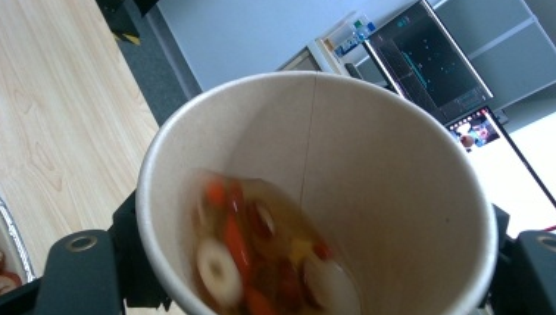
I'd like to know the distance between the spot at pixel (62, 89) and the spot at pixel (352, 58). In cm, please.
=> 161.4
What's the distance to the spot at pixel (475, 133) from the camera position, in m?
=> 1.497
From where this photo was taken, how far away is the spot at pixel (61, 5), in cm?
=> 47.6
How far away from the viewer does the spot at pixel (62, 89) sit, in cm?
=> 40.4
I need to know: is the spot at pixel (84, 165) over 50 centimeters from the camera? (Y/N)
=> N
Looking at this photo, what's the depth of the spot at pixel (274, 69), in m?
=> 1.510
